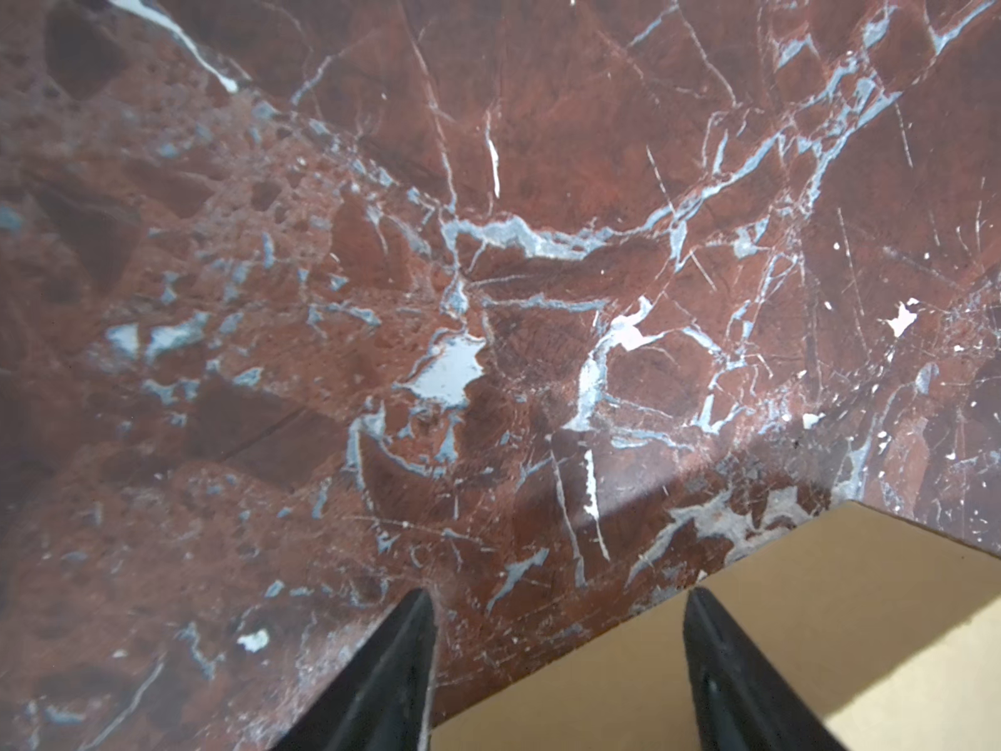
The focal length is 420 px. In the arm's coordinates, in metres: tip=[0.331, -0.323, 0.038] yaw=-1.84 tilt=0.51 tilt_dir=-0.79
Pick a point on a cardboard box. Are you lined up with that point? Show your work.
Cardboard box: pixel (963, 668)
Spot straight below the gripper: (534, 558)
Gap right in the picture: about 0.076 m
Gap up in the picture: about -0.006 m
Picture right, in the arm's axes = (cos(yaw), sin(yaw)) = (cos(-1.84), sin(-1.84)) = (-0.266, -0.964)
Picture up, in the arm's axes = (-sin(yaw), cos(yaw)) = (0.964, -0.266)
Move = gap right * picture right + gap up * picture up = 0.076 * (-0.266, -0.964) + (-0.006) * (0.964, -0.266) = (-0.026, -0.072) m
Target = tip + move = (0.331, -0.323) + (-0.026, -0.072) = (0.305, -0.395) m
Distance to move = sqrt((-0.026)^2 + (-0.072)^2) = 0.077 m
Lined up (within 0.02 m)? 0.077 >= 0.02, so no
